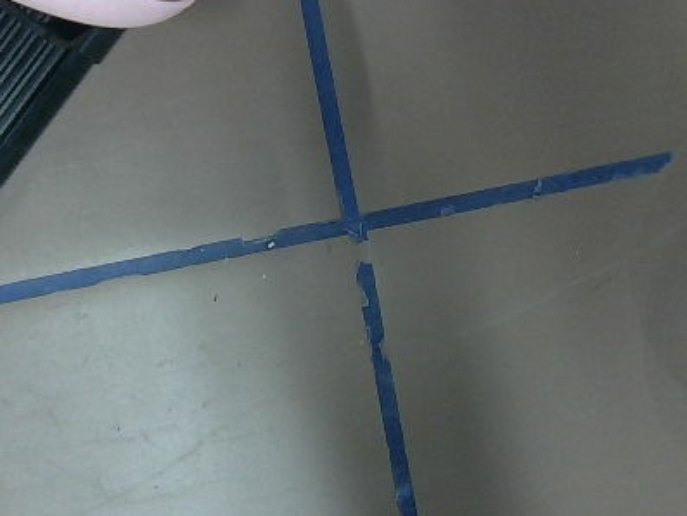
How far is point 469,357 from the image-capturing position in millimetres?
462

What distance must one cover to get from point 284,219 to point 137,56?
0.118 m

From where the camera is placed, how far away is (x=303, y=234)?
446mm

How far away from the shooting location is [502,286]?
1.512ft

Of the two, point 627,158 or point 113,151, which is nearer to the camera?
point 113,151

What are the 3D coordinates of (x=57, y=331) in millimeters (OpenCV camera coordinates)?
(-157, 41, 436)

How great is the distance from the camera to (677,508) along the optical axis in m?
0.484

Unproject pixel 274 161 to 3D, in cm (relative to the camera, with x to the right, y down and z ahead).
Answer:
(-3.8, -5.3, 44.1)

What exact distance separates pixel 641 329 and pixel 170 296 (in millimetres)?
270

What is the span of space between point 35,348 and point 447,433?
23.7 centimetres

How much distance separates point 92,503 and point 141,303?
0.117 meters

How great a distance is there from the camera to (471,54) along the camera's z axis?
448mm

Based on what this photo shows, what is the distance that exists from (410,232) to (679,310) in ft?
0.538

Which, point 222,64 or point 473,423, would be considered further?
point 473,423

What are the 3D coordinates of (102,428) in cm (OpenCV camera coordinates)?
(-13.5, 9.5, 44.3)

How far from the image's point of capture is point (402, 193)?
45.0 cm

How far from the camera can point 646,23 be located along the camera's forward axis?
45.7cm

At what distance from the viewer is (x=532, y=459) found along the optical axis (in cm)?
47.1

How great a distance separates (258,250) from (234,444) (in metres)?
0.111

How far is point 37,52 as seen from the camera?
411mm
